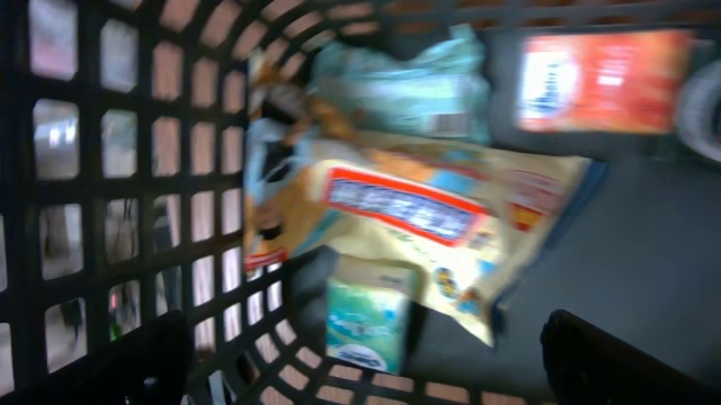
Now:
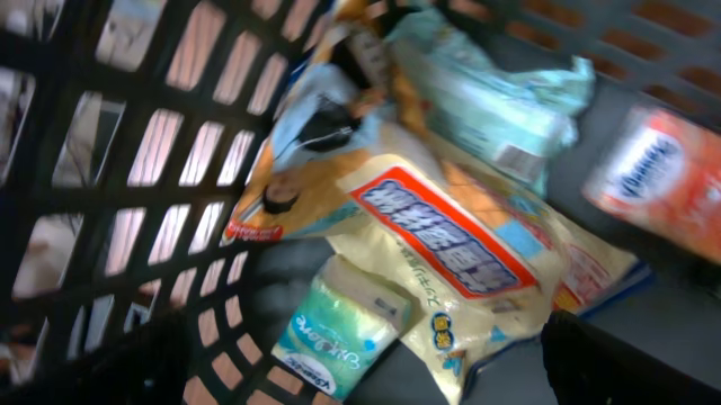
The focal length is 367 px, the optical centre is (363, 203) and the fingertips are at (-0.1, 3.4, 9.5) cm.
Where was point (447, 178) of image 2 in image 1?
[372, 160]
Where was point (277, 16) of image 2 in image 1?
[216, 102]
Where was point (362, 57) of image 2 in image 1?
[281, 104]
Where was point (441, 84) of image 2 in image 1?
[359, 94]
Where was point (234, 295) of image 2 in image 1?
[283, 319]
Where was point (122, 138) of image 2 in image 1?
[141, 222]
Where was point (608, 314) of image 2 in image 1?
[588, 212]
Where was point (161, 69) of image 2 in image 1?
[147, 168]
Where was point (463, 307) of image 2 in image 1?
[452, 256]
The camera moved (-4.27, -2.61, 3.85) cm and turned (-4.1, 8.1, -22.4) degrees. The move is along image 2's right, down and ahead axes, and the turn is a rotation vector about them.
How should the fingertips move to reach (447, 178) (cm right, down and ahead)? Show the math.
Same point in image 1: (372, 160)
Lens distortion: small
With the camera's turn undone = (372, 160) rotated by (4.1, -8.1, 22.4) degrees = (342, 130)
Disparity in x = 342 - 447 = -105 px
Pixels from centre = 342 - 363 = -21 px
Depth = (focal length * move right - pixels from centre * move ahead) / disparity = (367 * (-4.27) - (-21) * 3.85) / (-105) = (-1567.09 - (-80.85)) / (-105) = -1486.24 / (-105) = 14.2 cm
Right of the camera = (x - centre x) * depth / focal length = (447 - 363) * 14.2 / 367 = 3.3 cm
Down from the camera = (y - centre y) * depth / focal length = (178 - 203) * 14.2 / 367 = -1.0 cm
Offset = (right, down, depth) - fingertips = (3.3, -1.0, 14.2) - (-0.1, 3.4, 9.5) = (3.4, -4.4, 4.7) cm
If I closed now, would that point be between the fingertips? no
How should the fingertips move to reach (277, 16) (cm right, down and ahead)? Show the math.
Same point in image 1: (216, 102)
Lens distortion: small
With the camera's turn undone = (216, 102) rotated by (4.1, -8.1, 22.4) degrees = (209, 2)
Disparity in x = 209 - 277 = -68 px
Pixels from centre = 209 - 363 = -154 px
Depth = (focal length * move right - pixels from centre * move ahead) / disparity = (367 * (-4.27) - (-154) * 3.85) / (-68) = (-1567.09 - (-592.9)) / (-68) = -974.19 / (-68) = 14.3 cm
Right of the camera = (x - centre x) * depth / focal length = (277 - 363) * 14.3 / 367 = -3.4 cm
Down from the camera = (y - centre y) * depth / focal length = (16 - 203) * 14.3 / 367 = -7.3 cm
Offset = (right, down, depth) - fingertips = (-3.4, -7.3, 14.3) - (-0.1, 3.4, 9.5) = (-3.3, -10.7, 4.8) cm
If I closed now, would that point be between the fingertips? no
